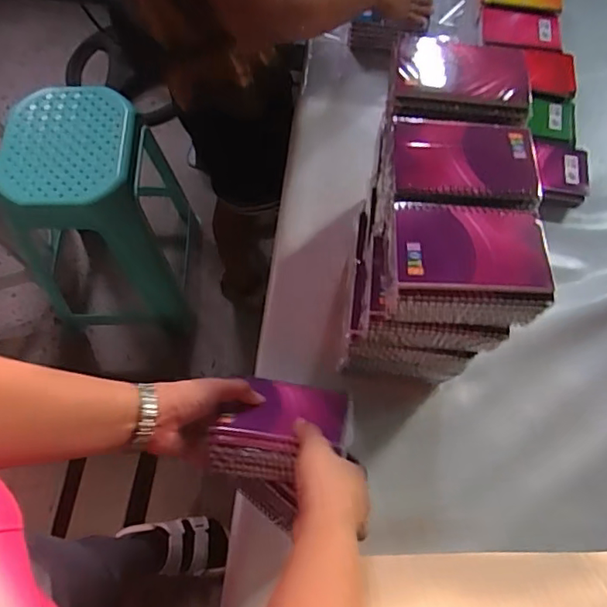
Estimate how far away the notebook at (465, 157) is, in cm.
51.6
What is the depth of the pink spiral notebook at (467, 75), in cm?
55.5
